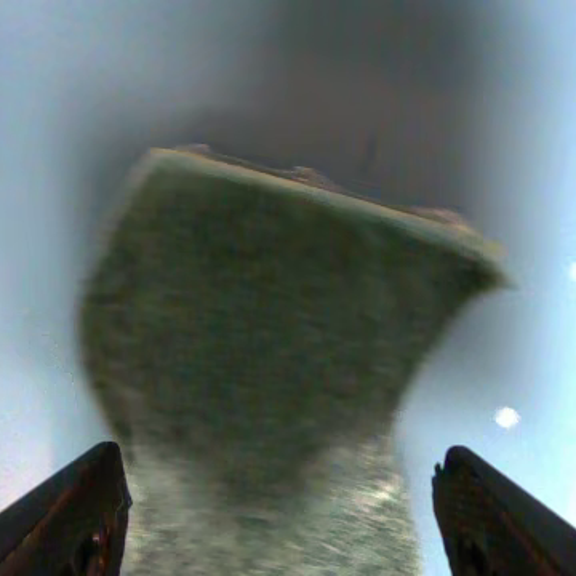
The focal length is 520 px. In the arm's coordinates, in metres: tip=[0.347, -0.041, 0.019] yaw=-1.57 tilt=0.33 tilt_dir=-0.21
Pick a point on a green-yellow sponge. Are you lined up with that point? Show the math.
Green-yellow sponge: at (279, 335)
Where the gripper would land: (276, 464)
Gap right in the image ≈ 0.001 m
Gap up in the image ≈ 0.026 m
Image right, in the arm's axes = (cos(yaw), sin(yaw)) = (cos(-1.57), sin(-1.57)) = (0.001, -1.000)
Image up, in the arm's axes = (-sin(yaw), cos(yaw)) = (1.000, 0.001)
Move = gap right × image right + gap up × image up = 0.001 × (0.001, -1.000) + 0.026 × (1.000, 0.001) = (0.026, -0.001) m
New position = tip + move = (0.347, -0.041) + (0.026, -0.001) = (0.373, -0.042) m
Distance to move = √(0.026² + (-0.001)²) = 0.026 m
Lined up (within 0.02 m)? 0.026 ≥ 0.02, so no
